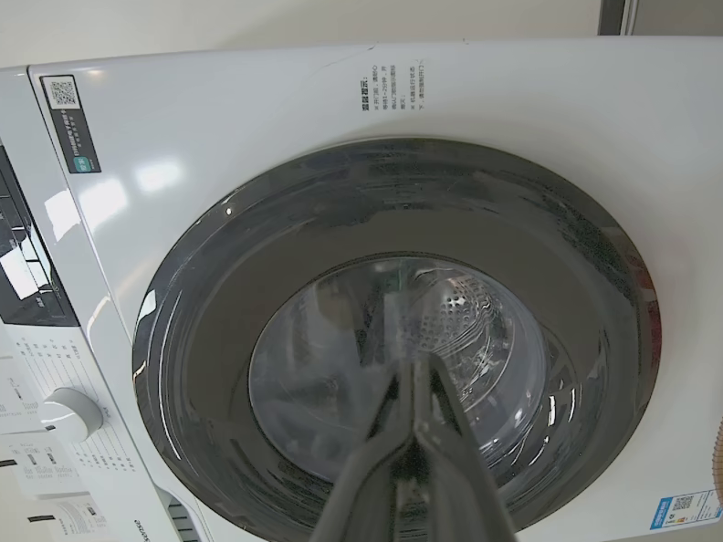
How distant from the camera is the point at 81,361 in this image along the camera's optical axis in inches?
17.64

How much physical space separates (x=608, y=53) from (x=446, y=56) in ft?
0.39

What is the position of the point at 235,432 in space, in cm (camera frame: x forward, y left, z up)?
(44.7, 12.4, -16.1)

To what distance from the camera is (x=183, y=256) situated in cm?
35.5

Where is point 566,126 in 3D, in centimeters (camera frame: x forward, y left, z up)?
(33.7, -16.1, 11.4)

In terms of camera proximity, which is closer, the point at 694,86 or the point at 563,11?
the point at 694,86

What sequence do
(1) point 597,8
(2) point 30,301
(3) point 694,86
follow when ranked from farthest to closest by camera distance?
(1) point 597,8 → (2) point 30,301 → (3) point 694,86

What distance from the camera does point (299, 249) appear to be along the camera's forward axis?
0.35 meters

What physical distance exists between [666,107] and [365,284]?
0.29m

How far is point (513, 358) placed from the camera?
448 millimetres

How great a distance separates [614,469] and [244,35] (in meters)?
0.76

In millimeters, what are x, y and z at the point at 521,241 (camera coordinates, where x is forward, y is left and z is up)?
(342, -127, 23)

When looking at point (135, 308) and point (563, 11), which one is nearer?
point (135, 308)

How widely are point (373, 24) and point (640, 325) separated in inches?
20.96

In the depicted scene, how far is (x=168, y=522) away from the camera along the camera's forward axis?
0.55 metres

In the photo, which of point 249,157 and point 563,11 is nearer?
point 249,157

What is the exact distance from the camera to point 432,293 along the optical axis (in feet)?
1.46

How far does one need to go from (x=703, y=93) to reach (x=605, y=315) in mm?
192

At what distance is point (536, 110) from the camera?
33.5 cm

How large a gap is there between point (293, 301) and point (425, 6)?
0.48 metres

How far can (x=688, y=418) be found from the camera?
46.2 cm

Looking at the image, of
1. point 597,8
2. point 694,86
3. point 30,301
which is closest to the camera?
point 694,86

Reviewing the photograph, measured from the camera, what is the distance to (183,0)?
0.63m
